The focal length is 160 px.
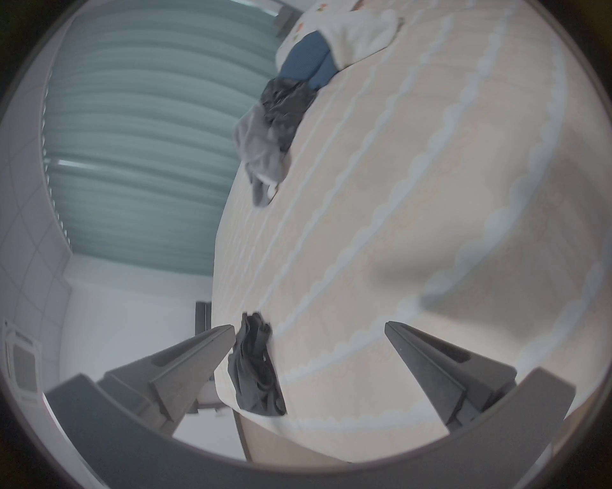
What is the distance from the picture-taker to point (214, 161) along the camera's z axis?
1333 mm

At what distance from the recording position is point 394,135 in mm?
135

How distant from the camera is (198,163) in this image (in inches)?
50.49

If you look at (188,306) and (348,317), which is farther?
(188,306)

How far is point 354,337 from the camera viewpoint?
142 millimetres

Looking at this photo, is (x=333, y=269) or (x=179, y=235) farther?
(x=179, y=235)

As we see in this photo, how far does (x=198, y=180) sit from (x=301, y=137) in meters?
1.584

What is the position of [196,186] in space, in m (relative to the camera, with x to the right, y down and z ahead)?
(-1.115, -0.594, 1.448)

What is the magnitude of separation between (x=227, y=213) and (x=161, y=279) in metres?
2.080

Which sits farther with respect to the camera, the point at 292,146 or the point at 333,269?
the point at 292,146

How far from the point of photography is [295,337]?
0.723 feet

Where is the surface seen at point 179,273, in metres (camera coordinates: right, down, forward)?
(-2.054, 0.464, 2.272)

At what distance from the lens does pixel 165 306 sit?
2091 millimetres

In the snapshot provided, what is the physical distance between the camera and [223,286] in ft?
2.474

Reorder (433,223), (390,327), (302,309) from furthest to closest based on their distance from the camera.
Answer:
(302,309) > (433,223) > (390,327)

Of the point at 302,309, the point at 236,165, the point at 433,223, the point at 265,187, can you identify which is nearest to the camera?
the point at 433,223

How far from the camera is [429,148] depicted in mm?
106

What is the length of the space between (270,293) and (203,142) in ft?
5.101

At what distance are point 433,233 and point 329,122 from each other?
23.9cm

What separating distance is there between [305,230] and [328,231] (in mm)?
52

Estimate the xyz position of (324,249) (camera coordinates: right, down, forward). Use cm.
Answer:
(2.3, 0.6, 19.9)

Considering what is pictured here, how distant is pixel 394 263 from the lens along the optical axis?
125 mm

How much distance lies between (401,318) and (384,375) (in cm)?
5.3
